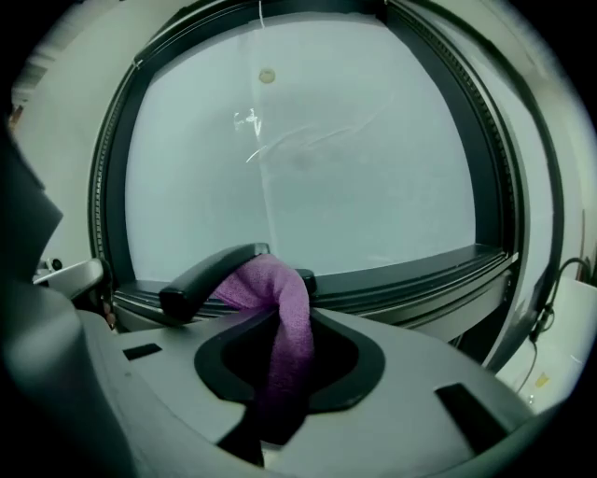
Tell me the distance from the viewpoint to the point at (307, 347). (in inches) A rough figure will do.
The camera is separated from the point at (307, 347) by 3in.
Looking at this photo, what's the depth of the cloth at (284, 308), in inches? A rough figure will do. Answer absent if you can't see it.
The cloth at (284, 308) is at a depth of 4in.
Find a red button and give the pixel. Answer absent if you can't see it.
absent
